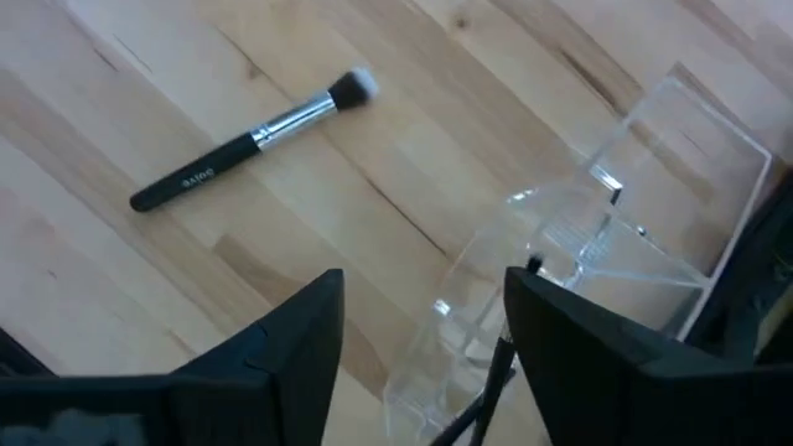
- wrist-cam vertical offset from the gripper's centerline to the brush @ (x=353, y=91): 4.5 centimetres up.
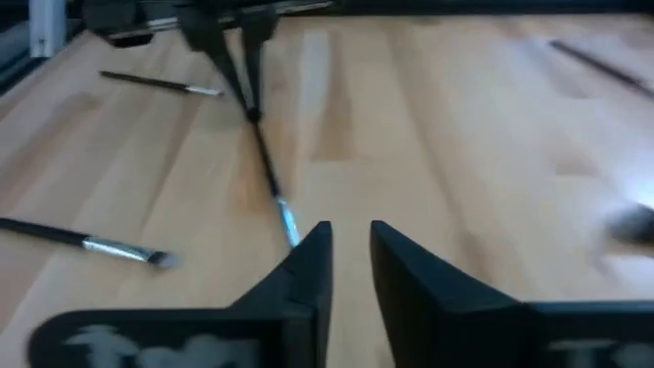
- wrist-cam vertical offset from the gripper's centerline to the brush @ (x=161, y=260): 4.8 centimetres down.
